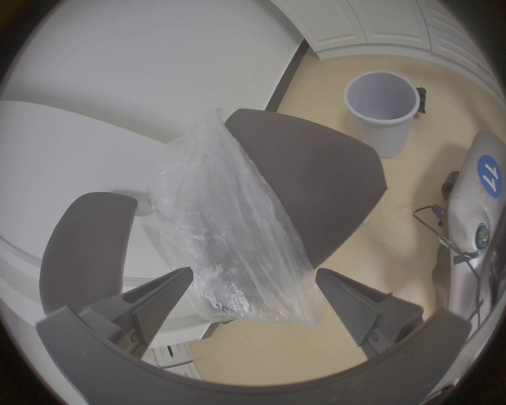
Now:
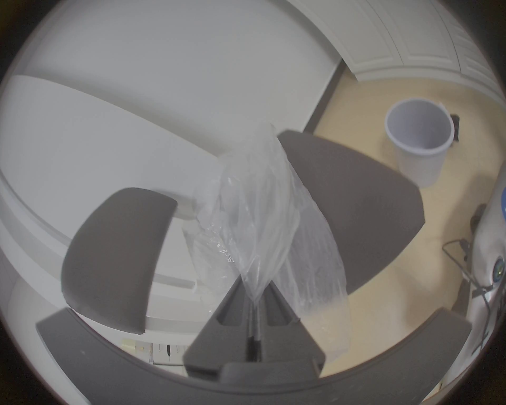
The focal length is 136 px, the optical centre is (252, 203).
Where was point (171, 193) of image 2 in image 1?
[131, 191]
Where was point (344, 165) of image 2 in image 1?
[292, 136]
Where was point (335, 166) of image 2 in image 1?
[284, 138]
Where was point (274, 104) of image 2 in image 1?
[232, 86]
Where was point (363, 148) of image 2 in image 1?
[325, 124]
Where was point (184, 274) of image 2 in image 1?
[162, 273]
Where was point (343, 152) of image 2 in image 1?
[292, 123]
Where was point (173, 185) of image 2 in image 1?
[132, 183]
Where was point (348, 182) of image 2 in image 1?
[296, 152]
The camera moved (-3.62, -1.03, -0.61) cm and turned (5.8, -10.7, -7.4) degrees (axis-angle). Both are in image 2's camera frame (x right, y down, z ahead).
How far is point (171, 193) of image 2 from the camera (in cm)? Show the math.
In image 1: (131, 191)
Lens distortion: too large to triangulate
Depth ≈ 43.7 cm
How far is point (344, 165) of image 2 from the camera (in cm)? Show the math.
In image 1: (292, 136)
Lens distortion: too large to triangulate
Depth ≈ 16.8 cm
